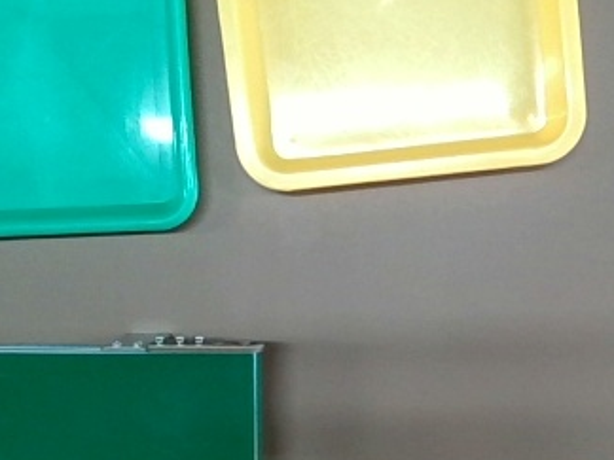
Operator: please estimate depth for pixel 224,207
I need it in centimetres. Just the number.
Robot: 59.6
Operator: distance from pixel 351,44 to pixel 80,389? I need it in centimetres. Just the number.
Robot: 32.8
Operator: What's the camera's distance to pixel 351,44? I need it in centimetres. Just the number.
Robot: 58.1
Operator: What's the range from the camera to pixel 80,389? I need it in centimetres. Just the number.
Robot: 54.5
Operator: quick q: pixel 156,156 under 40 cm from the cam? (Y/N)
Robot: N
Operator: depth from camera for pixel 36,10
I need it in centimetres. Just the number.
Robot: 60.9
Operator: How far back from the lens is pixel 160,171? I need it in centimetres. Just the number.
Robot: 60.0
